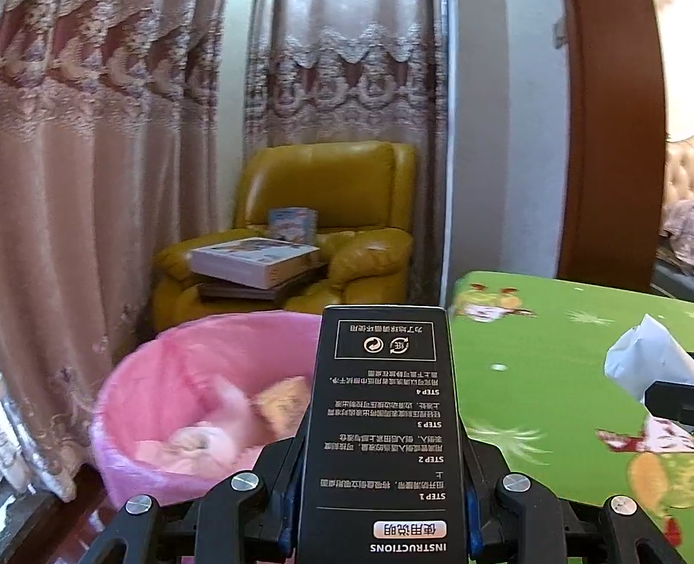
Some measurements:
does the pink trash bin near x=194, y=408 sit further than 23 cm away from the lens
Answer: yep
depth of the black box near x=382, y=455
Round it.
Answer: approximately 8 cm
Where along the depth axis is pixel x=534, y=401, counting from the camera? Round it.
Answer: approximately 25 cm
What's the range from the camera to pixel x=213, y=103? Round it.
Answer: approximately 139 cm
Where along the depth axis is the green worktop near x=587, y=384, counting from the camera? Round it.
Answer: approximately 26 cm
